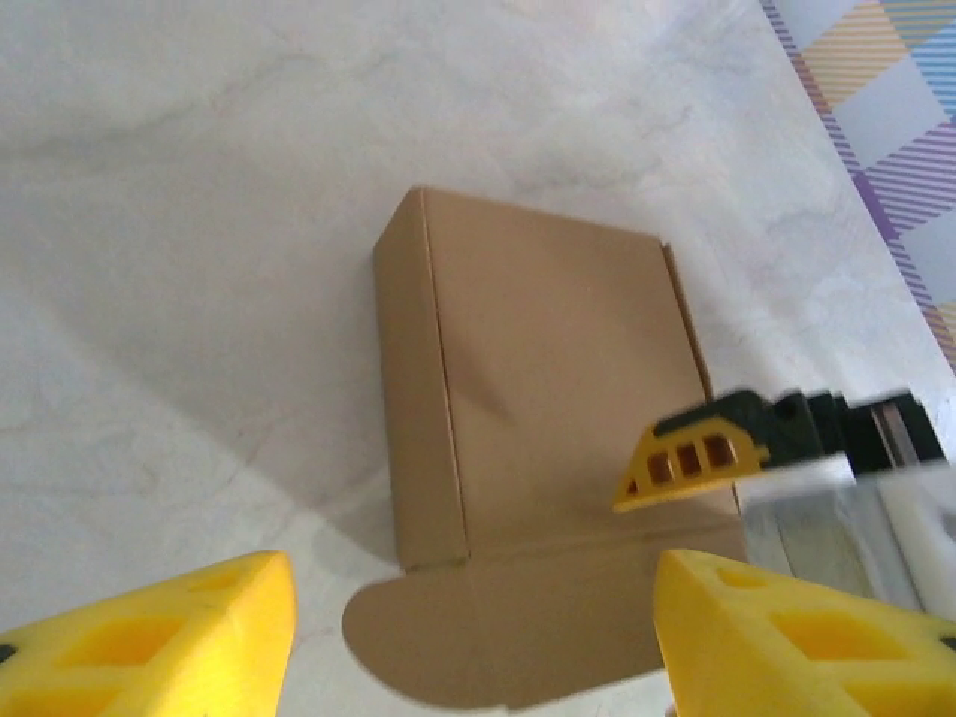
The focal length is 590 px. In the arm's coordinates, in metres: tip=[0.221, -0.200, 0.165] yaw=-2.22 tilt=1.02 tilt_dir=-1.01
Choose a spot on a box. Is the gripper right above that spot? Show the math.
Box: pixel (535, 329)
Where the gripper would land: (267, 625)
Offset right in the image ≈ 0.082 m
Offset up in the image ≈ 0.114 m
Image right, in the arm's axes = (cos(yaw), sin(yaw)) = (cos(-2.22), sin(-2.22)) = (-0.605, -0.797)
Image up, in the arm's axes = (-sin(yaw), cos(yaw)) = (0.797, -0.605)
Move = offset right × image right + offset up × image up = 0.082 × (-0.605, -0.797) + 0.114 × (0.797, -0.605) = (0.041, -0.134) m
Target = tip + move = (0.221, -0.200) + (0.041, -0.134) = (0.262, -0.334) m
Length of the move = √(0.041² + (-0.134)²) = 0.140 m
Lined up (within 0.02 m)? 0.140 ≥ 0.02, so no
